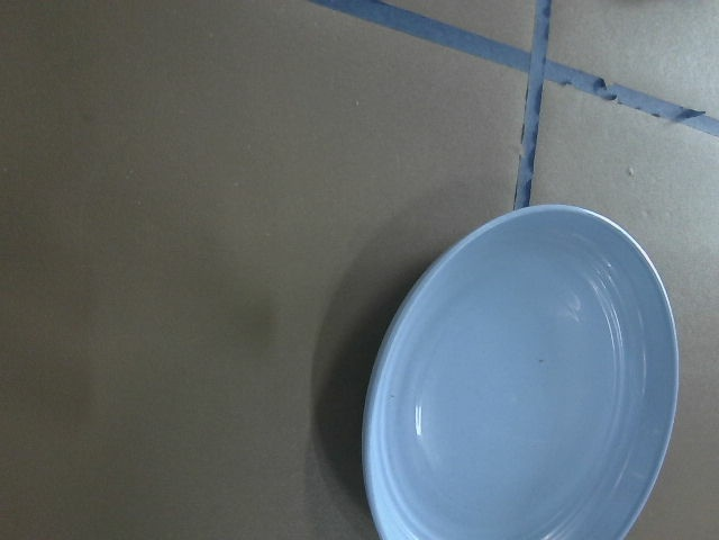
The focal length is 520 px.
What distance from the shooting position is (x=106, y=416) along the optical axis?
19.0cm

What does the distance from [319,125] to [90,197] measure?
9.2 cm

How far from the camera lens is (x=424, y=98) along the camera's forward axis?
0.785 feet

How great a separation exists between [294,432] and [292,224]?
8.9cm

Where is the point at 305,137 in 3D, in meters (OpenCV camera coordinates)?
(-0.023, -0.056, 0.216)

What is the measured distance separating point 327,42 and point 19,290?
0.15 meters

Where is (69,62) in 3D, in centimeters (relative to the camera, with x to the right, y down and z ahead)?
(-9.8, -7.1, 17.6)

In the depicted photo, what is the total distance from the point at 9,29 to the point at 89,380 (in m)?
0.12

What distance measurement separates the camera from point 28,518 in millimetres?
181

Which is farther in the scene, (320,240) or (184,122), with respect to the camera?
(320,240)

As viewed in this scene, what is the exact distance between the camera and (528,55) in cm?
26.4

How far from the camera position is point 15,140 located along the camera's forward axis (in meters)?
0.17

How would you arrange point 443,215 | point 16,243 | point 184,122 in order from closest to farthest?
point 16,243
point 184,122
point 443,215

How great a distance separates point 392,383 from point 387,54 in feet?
0.48

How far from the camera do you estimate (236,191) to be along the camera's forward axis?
20.5 cm

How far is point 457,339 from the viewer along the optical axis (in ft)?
0.83

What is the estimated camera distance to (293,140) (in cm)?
21.4

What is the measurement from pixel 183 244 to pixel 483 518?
0.661ft

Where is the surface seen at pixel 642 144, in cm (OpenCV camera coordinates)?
(16.6, -7.6, 30.8)

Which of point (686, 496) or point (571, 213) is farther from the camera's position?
point (686, 496)

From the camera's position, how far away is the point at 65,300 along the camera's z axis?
18.1 cm

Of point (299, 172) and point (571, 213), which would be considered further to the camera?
point (571, 213)

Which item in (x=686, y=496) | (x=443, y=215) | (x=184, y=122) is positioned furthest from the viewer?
(x=686, y=496)
